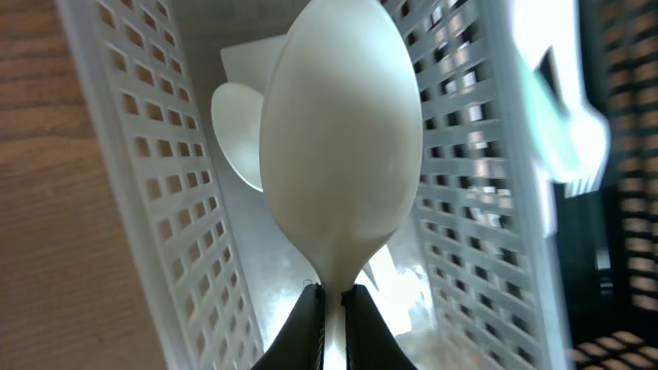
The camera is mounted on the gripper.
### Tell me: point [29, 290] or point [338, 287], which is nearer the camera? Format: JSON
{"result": "point [338, 287]"}

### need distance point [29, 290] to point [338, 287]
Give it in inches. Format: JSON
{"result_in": 7.0}

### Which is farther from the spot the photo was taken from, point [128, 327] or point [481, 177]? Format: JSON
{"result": "point [128, 327]"}

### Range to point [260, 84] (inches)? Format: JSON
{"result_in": 6.9}

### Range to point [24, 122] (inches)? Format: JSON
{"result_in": 6.4}

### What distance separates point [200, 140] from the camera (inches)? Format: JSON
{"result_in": 6.7}

